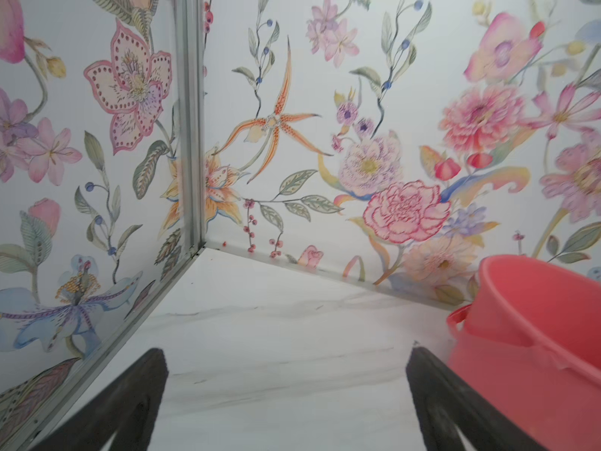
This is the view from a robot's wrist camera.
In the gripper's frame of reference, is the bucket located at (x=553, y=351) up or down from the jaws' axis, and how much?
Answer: 116 mm down.
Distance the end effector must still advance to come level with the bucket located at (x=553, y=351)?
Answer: Roughly 92 mm.
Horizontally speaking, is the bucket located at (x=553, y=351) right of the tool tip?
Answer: yes
